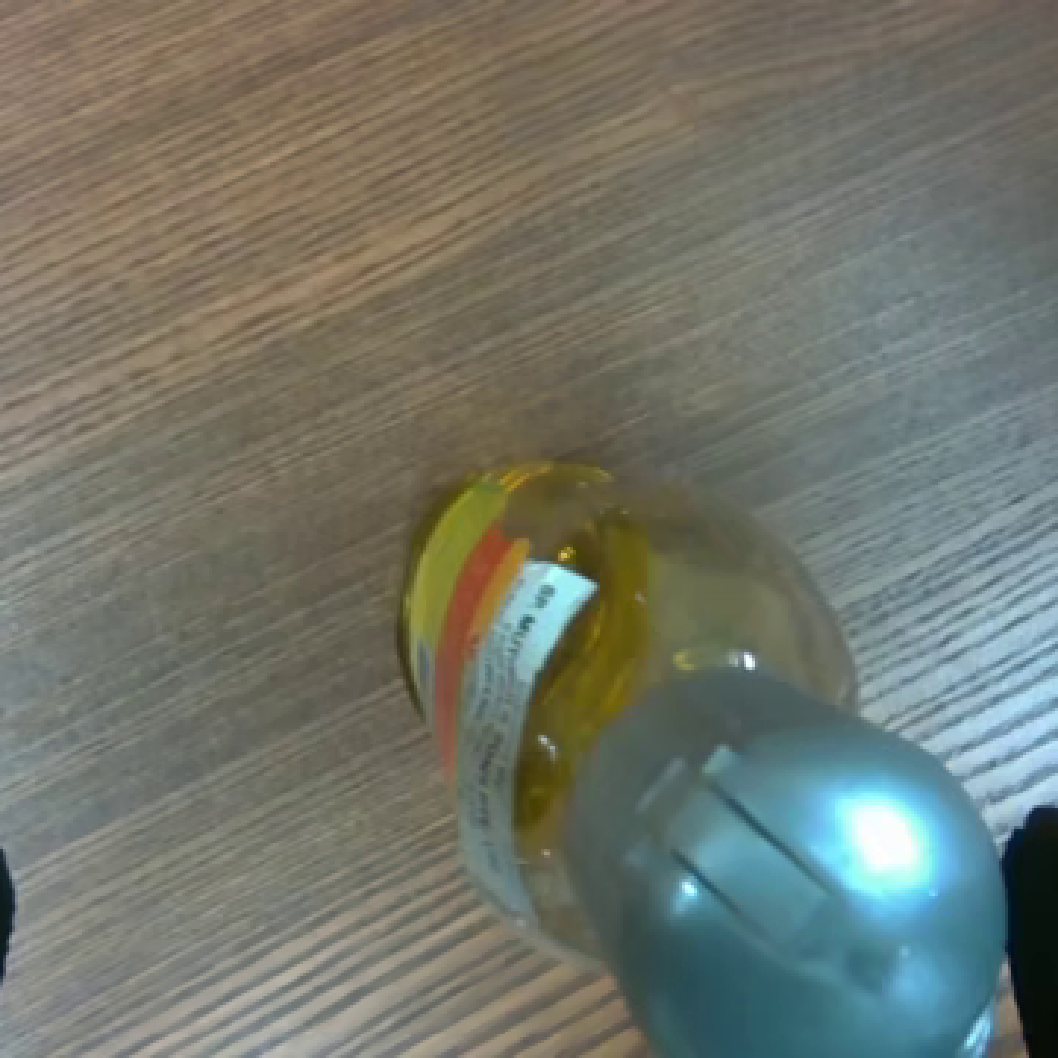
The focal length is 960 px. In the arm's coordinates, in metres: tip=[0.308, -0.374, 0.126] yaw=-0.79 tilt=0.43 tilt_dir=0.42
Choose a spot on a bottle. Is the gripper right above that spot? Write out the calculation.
Bottle: at (724, 841)
Spot straight below the gripper: (494, 855)
Error right in the picture ≈ 0.012 m
Error up in the picture ≈ 0.013 m
Picture right, in the arm's axes = (cos(yaw), sin(yaw)) = (cos(-0.79), sin(-0.79)) = (0.704, -0.710)
Picture up, in the arm's axes = (-sin(yaw), cos(yaw)) = (0.710, 0.704)
Move = error right × picture right + error up × picture up = 0.012 × (0.704, -0.710) + 0.013 × (0.710, 0.704) = (0.018, 0.001) m
New position = tip + move = (0.308, -0.374) + (0.018, 0.001) = (0.326, -0.373) m
Length of the move = √(0.018² + 0.001²) = 0.018 m
Lined up (within 0.02 m)? 0.018 < 0.02, so yes
